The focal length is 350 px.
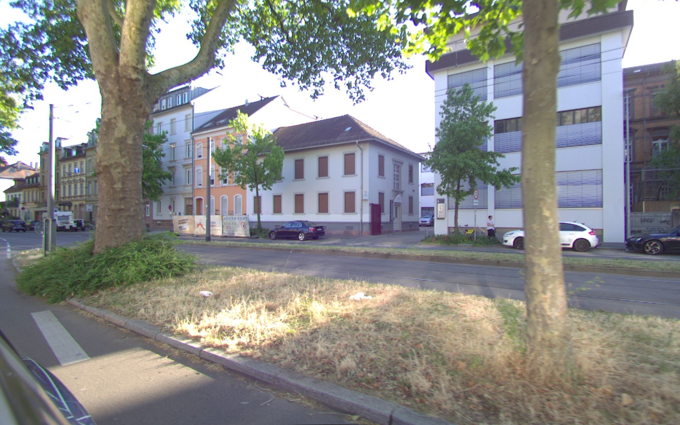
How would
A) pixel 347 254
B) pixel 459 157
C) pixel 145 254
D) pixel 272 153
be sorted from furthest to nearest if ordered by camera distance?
pixel 272 153 > pixel 459 157 > pixel 347 254 > pixel 145 254

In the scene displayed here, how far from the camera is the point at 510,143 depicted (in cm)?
2379

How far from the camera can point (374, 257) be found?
13971 millimetres

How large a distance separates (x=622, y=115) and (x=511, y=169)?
7004 mm

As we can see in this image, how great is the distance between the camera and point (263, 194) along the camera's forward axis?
36334mm

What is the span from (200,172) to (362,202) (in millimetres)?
22781

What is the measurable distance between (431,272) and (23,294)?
9.55m

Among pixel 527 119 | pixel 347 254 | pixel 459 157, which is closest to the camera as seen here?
pixel 527 119

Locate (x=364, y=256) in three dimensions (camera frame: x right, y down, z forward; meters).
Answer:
(1.21, 1.76, 14.27)

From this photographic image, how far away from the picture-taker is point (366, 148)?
2970 cm

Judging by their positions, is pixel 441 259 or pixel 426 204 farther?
pixel 426 204

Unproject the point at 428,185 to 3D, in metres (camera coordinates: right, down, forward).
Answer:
(15.22, -4.07, 57.30)

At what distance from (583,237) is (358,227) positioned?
16.4 meters

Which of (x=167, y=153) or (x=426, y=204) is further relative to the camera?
(x=426, y=204)

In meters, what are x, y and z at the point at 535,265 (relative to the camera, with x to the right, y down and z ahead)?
(6.18, 1.62, 10.87)

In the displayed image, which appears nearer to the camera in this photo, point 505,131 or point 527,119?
point 527,119

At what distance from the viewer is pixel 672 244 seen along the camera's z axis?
15219 millimetres

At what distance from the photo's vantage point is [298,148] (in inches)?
1294

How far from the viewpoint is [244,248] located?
18.4 m

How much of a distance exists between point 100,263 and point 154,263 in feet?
3.13

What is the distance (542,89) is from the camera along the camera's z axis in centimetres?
257

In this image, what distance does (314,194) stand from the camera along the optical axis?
1286 inches

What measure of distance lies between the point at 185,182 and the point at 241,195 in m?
10.5
